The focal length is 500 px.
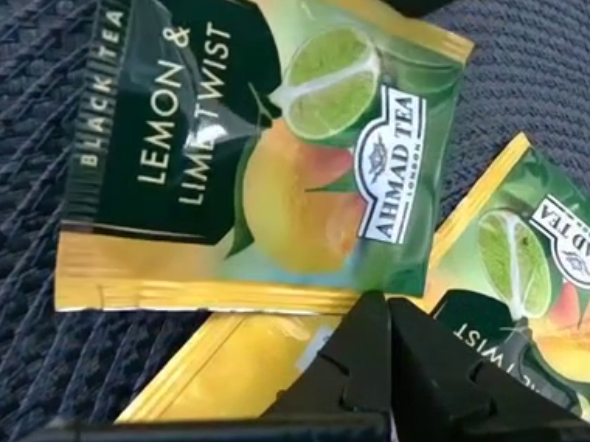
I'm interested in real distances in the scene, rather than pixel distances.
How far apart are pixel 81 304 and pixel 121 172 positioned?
0.020 m

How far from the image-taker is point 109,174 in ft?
0.247

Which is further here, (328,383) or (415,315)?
(415,315)

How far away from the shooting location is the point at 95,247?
75 millimetres

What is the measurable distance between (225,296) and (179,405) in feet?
0.062

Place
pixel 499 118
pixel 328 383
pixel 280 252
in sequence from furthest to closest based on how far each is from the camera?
pixel 499 118 > pixel 280 252 > pixel 328 383

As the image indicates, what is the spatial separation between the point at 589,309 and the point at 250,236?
88mm

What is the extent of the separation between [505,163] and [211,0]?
7.0 cm

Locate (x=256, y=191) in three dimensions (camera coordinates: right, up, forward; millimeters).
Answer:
(-6, 5, 86)

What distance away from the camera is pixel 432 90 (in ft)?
0.318

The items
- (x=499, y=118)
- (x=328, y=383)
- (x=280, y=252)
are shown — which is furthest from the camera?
(x=499, y=118)

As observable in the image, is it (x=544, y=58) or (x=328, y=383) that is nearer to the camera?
(x=328, y=383)

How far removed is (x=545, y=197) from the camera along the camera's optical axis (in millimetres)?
114

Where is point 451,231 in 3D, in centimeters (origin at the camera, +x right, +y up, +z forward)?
(3.3, -0.2, 10.4)

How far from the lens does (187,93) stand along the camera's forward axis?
8.0cm

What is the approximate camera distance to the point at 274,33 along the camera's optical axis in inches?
3.35

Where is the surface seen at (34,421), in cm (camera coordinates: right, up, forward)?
(-3.5, -2.7, 7.1)

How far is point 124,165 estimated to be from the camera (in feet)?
0.250

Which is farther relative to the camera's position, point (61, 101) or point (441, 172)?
point (441, 172)

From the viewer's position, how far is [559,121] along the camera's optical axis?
0.388 feet

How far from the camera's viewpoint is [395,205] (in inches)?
3.76

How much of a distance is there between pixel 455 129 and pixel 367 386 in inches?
2.39

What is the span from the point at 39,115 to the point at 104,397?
42 millimetres
